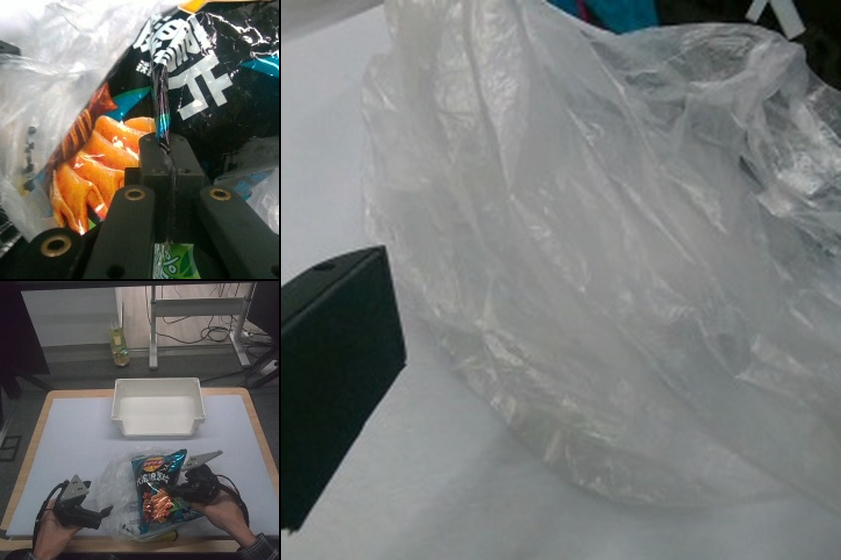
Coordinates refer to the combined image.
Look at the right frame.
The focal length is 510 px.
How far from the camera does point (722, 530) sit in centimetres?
12.6

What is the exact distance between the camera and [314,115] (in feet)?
0.693

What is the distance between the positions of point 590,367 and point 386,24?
0.635 ft

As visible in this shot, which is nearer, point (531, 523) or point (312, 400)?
point (312, 400)

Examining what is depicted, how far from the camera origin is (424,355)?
0.154 metres

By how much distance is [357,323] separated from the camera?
8.5 cm

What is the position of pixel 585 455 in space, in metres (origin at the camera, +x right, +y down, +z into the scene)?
(0.007, 0.048, 0.137)

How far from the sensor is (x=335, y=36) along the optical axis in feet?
0.786

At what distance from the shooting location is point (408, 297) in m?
0.166

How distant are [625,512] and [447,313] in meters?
0.078

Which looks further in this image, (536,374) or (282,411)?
(536,374)

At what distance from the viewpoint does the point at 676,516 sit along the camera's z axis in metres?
0.128

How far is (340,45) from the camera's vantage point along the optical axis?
0.775 feet

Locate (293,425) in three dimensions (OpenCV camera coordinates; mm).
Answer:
(-35, 19, 70)

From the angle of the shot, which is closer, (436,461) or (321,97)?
(436,461)

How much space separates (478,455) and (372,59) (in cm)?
18.1

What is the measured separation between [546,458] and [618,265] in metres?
0.064
